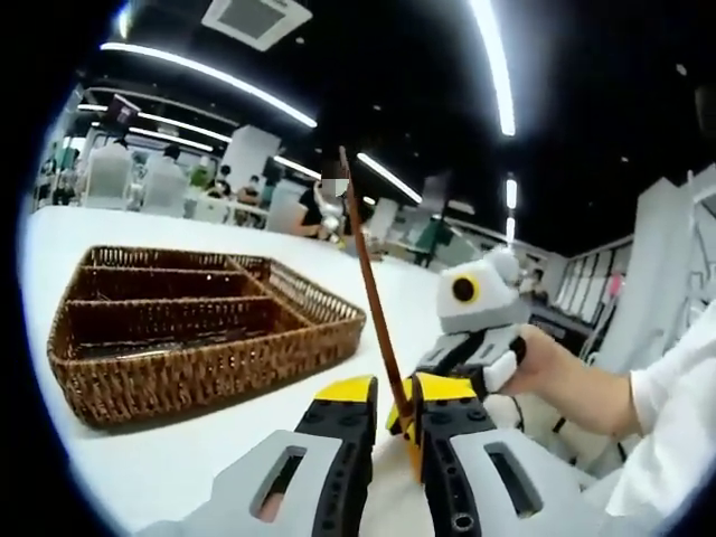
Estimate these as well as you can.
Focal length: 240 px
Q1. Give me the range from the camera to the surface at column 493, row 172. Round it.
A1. around 3.2 m

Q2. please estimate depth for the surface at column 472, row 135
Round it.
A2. around 2.6 m

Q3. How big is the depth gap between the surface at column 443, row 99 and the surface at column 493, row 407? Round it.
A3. around 1.9 m

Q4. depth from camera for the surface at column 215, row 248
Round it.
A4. around 0.5 m

